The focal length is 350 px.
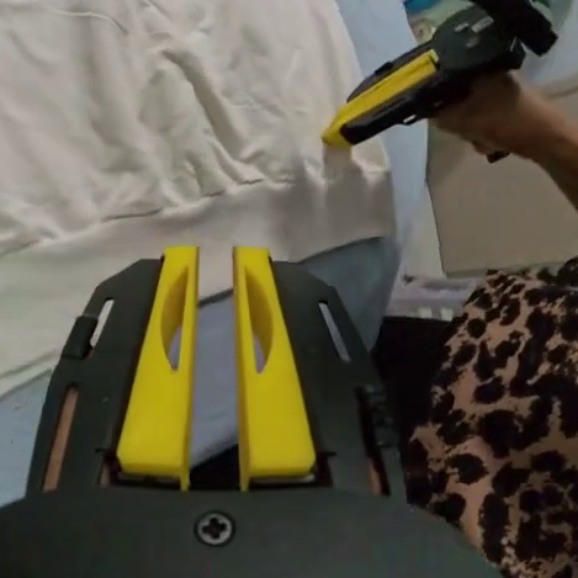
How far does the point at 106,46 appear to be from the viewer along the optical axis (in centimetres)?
17.5

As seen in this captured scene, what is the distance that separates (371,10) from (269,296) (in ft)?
1.827

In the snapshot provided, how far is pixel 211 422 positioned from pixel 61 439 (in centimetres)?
18.9

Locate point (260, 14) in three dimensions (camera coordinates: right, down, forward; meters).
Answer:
(-0.015, -0.268, 0.275)

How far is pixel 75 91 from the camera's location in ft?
0.545

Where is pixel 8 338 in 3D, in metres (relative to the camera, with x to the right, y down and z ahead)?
(-0.148, 0.030, 0.144)

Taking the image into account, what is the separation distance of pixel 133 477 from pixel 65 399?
2.4 centimetres

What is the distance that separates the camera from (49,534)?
3.9cm

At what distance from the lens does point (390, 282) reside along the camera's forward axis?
400 mm

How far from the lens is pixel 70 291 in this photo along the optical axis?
0.168 m

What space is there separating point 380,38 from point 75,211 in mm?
495

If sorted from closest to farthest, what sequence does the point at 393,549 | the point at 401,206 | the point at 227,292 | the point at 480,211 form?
the point at 393,549
the point at 227,292
the point at 401,206
the point at 480,211

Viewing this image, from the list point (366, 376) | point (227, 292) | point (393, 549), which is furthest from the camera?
point (227, 292)

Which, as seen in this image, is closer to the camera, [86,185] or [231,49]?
[86,185]

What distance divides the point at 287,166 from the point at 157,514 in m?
0.264

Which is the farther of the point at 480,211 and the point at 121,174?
the point at 480,211

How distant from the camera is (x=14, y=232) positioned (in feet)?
0.471

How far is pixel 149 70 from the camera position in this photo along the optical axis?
193mm

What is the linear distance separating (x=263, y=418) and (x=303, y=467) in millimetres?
14

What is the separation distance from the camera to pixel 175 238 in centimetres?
21.0

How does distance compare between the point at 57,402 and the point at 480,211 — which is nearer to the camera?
the point at 57,402

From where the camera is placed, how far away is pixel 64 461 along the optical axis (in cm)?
5.5

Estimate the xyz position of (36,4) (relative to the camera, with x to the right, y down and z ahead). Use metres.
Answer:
(-0.162, -0.196, 0.141)
